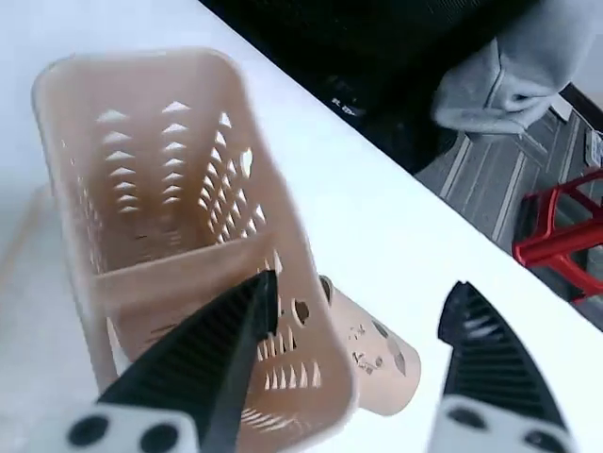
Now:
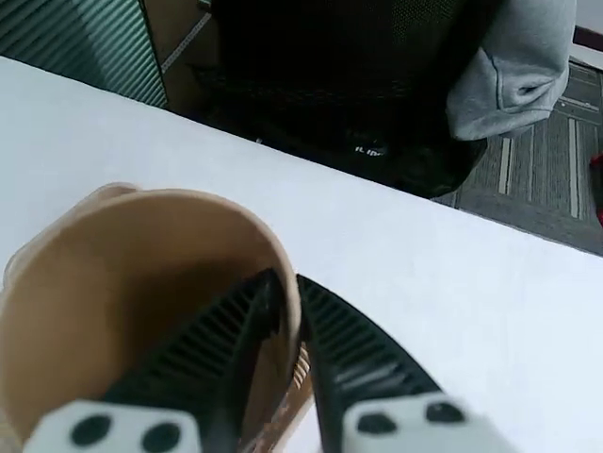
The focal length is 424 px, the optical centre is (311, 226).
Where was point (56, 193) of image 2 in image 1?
out of view
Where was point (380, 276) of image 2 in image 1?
[335, 226]
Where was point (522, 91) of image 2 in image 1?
[514, 97]
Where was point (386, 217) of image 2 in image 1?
[358, 170]
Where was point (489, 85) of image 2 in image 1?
[488, 78]
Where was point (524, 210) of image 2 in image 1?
hidden
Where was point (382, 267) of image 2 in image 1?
[340, 218]
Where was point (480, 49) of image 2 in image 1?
[495, 40]
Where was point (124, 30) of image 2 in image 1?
out of view
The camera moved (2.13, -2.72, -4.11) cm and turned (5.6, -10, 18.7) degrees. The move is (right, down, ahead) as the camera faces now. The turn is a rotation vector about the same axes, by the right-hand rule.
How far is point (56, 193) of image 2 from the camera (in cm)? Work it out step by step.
Same point in image 1: out of view, so can't triangulate
Estimated depth ≈ 41.9 cm
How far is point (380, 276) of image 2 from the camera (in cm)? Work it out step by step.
Same point in image 1: (335, 226)
Lens distortion: small
Corrected for the turn = (335, 226) rotated by (-5.6, 10, -18.7) degrees = (415, 247)
Parallax in x = 415 - 380 = 35 px
Pixels from centre = 415 - 311 = 104 px
Depth = (focal length * move right - pixels from centre * move ahead) / parallax = (424 * 2.13 - 104 * (-4.11)) / 35 = (903.12 - (-427.44)) / 35 = 1330.56 / 35 = 38.0 cm
